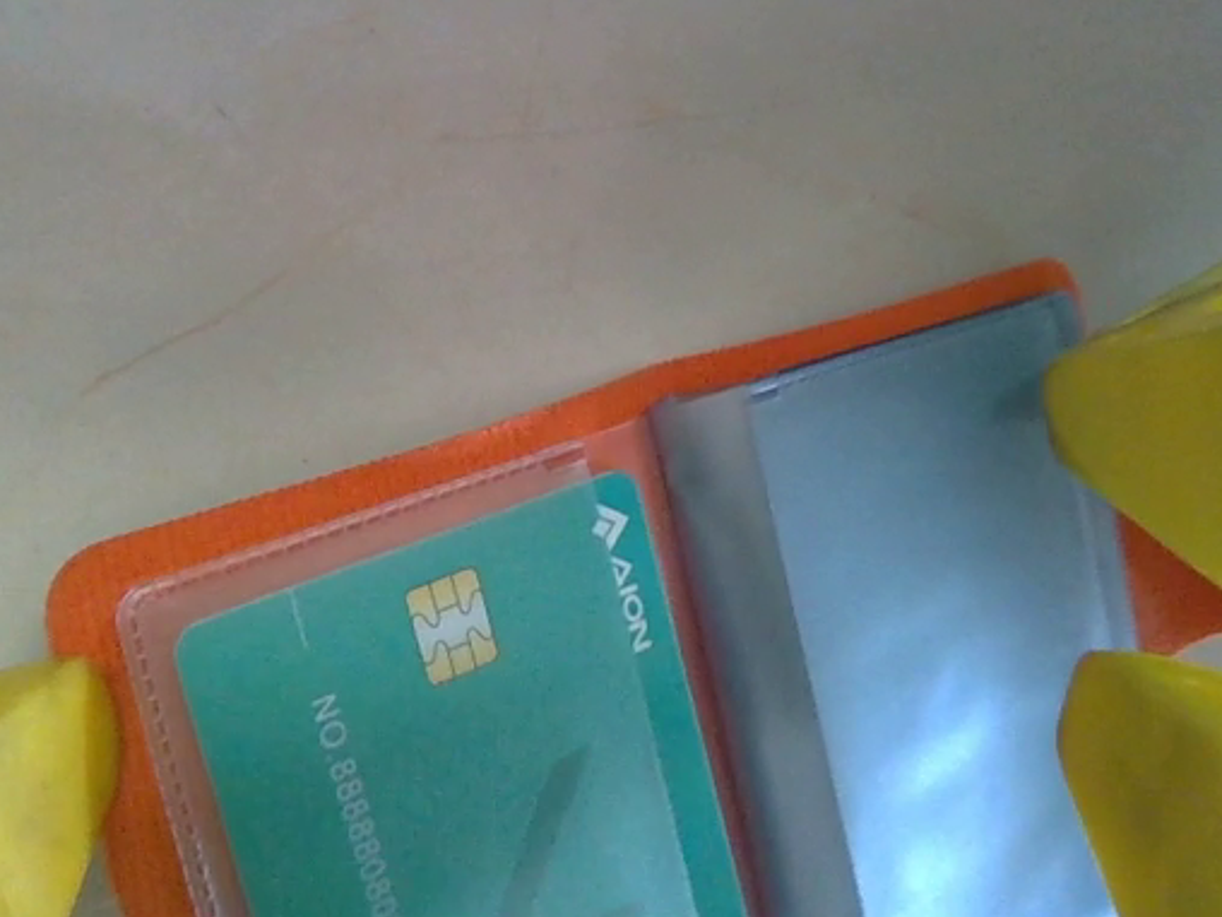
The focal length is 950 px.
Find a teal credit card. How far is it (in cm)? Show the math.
Position in the image: (426, 720)
Endpoints: (223, 818), (689, 697)
Size in the image = √((689 - 223)² + (818 - 697)²) = 481 px
Physical size ≈ 5.4 cm
Depth = focal length × physical size / size in the image = 950 × 5.4 / 481 = 10.7 cm
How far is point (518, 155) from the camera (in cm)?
12.2
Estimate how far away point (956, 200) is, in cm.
14.5
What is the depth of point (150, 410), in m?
0.11
